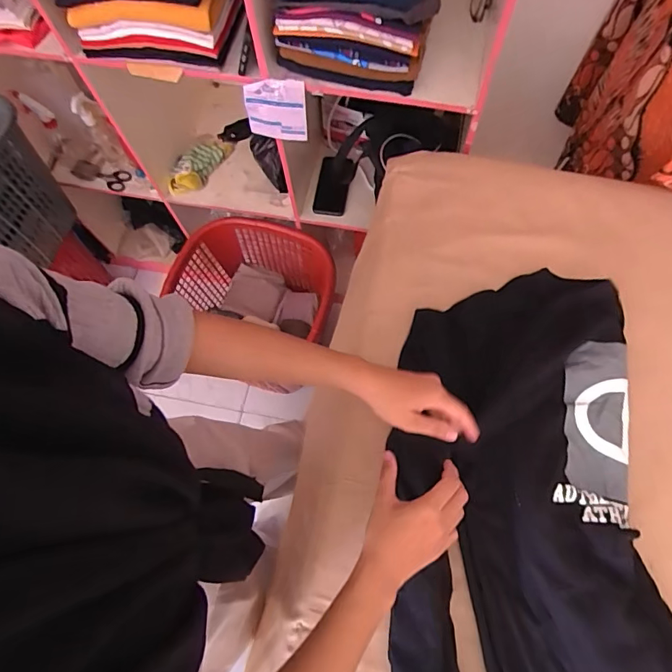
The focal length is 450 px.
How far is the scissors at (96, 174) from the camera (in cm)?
116.6
